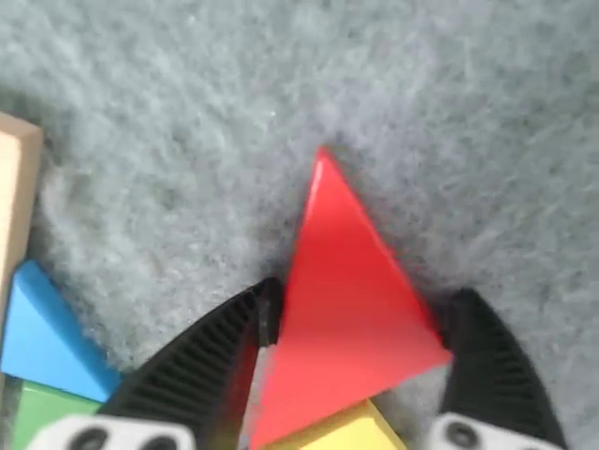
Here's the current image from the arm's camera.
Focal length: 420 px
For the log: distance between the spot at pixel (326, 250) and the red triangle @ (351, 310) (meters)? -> 0.019 meters
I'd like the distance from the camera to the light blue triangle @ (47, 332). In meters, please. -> 0.111 meters
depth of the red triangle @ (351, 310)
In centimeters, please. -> 10.8 centimeters
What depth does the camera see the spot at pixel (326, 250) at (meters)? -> 0.101 meters
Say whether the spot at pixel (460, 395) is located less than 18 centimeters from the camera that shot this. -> yes
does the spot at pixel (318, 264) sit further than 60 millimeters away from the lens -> yes
